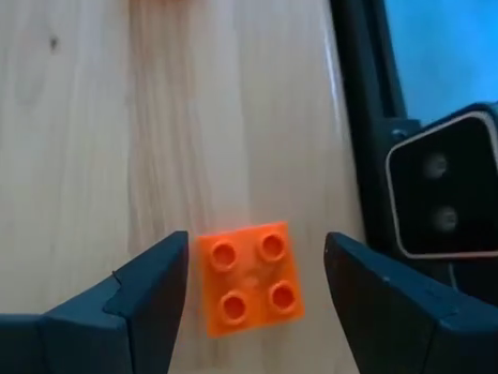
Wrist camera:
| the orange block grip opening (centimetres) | 4 |
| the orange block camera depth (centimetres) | 13 |
